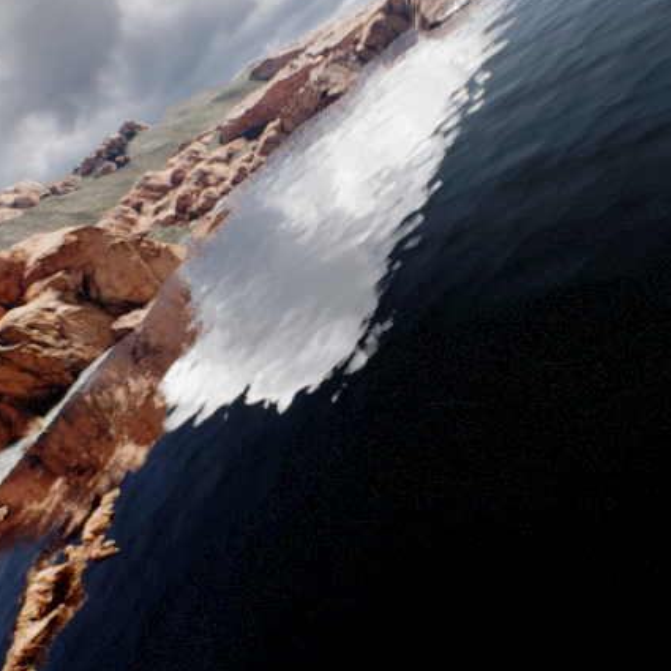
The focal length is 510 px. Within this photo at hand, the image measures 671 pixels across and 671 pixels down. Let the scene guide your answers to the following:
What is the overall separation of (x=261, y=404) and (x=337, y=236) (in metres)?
26.7

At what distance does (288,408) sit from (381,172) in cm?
4081

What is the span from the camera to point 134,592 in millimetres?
38263

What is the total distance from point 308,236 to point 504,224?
3350 cm

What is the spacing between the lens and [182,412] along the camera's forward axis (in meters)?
55.0

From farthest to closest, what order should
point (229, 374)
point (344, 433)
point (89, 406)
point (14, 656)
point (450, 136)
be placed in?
point (89, 406), point (450, 136), point (229, 374), point (14, 656), point (344, 433)

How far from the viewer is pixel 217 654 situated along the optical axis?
29.7 meters

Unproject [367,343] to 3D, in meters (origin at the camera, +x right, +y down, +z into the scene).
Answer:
(2.57, 0.57, 42.41)

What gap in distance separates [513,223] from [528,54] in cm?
4005

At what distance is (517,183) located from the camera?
4550cm

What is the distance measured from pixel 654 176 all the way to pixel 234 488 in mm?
37895

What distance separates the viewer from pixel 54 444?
7464 cm

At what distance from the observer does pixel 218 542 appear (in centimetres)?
3644

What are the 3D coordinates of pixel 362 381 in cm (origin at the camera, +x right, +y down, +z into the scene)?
(200, 343, 3917)

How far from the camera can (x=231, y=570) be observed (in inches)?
1326

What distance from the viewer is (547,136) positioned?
48.2m

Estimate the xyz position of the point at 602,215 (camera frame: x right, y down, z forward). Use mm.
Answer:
(18559, -8448, 35548)

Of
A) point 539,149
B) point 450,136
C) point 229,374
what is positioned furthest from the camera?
point 450,136

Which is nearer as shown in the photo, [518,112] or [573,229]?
[573,229]

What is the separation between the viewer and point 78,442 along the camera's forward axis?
68.7 meters

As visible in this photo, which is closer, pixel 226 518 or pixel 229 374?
pixel 226 518

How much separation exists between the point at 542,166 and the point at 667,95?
33.8 ft

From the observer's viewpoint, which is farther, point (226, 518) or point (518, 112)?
point (518, 112)
